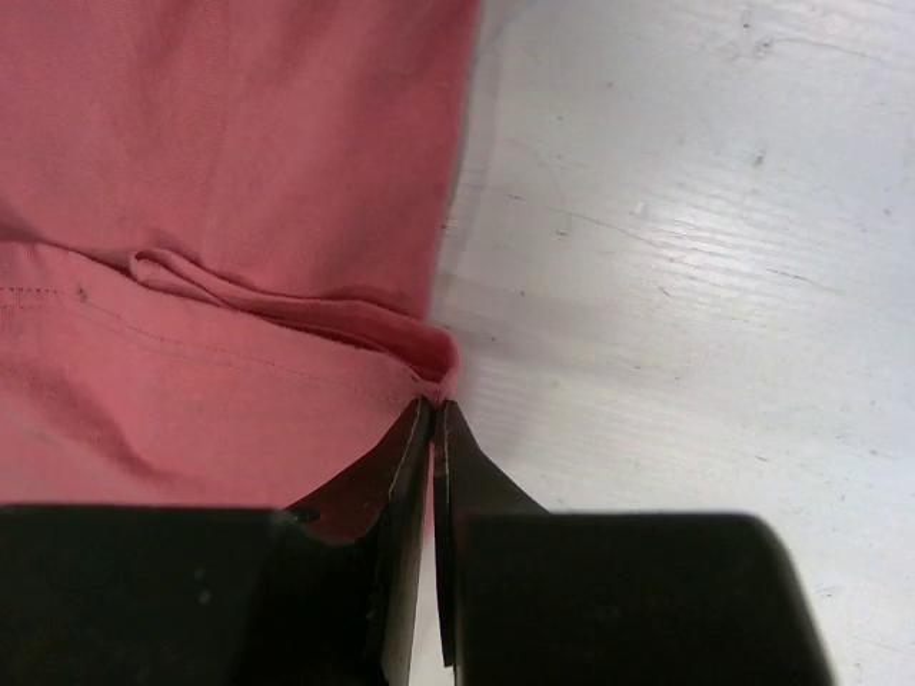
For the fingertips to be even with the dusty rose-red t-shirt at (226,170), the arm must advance four centimetres.
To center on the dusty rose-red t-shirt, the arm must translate left.
